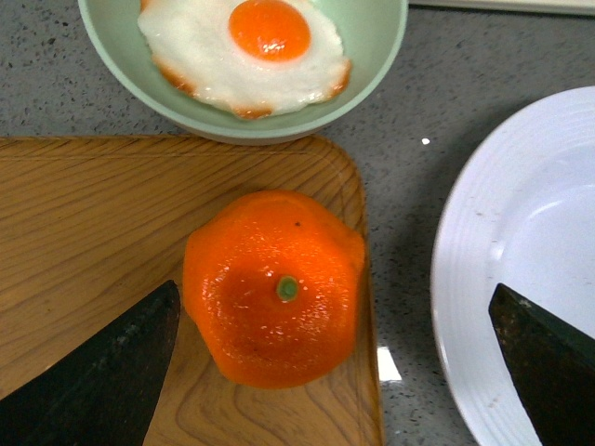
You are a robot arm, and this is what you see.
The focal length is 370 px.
whats closer to the camera the surface at column 184, row 216 or the surface at column 582, row 269
Answer in a sentence. -> Of the surface at column 184, row 216 and the surface at column 582, row 269, nearest the camera position is the surface at column 184, row 216.
From this vantage point, how far off is the surface at column 132, row 203? (Unit: cm) Round it. Answer in a sentence. -> The camera sees the surface at column 132, row 203 at a depth of 17cm.
Tell me if the surface at column 172, row 277 is beyond 10cm from the camera. -> Yes.
Tell me the distance from the viewpoint to the surface at column 55, row 109. (Unit: cm) Round it. Answer in a sentence. -> The estimated depth of the surface at column 55, row 109 from the camera is 19cm.
Estimate how far from the lens the surface at column 210, row 92 is. (Unit: cm) Round it. Answer in a sentence. -> The estimated depth of the surface at column 210, row 92 from the camera is 17cm.
What's the camera depth reading for the surface at column 472, row 265? (Unit: cm) Round it. Answer in a sentence. -> The surface at column 472, row 265 appears at a camera distance of 17cm.
How far is it from the surface at column 132, row 203 over to the surface at column 55, row 109? (Unit: cm) Round it. Answer in a sentence. -> As the crow flies, the surface at column 132, row 203 to the surface at column 55, row 109 is 7cm.
